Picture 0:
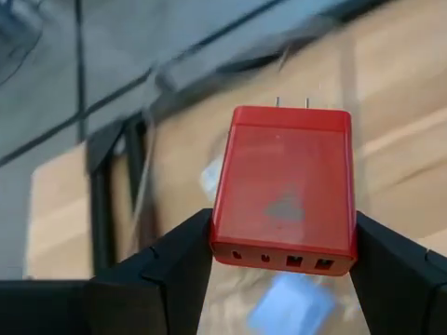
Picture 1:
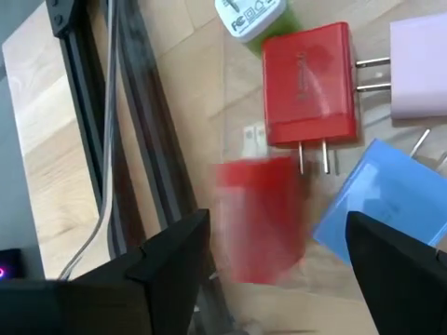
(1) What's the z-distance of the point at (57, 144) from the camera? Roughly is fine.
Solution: 12 inches
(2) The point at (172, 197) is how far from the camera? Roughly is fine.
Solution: 8 inches
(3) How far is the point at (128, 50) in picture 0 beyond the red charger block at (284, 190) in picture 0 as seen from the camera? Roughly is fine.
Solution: 77 inches
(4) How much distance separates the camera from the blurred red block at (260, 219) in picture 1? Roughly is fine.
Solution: 6 inches
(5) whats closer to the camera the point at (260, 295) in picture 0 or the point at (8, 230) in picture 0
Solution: the point at (260, 295) in picture 0
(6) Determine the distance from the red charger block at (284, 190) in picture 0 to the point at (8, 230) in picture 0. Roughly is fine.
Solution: 84 inches
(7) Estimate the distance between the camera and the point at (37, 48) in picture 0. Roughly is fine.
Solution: 103 inches
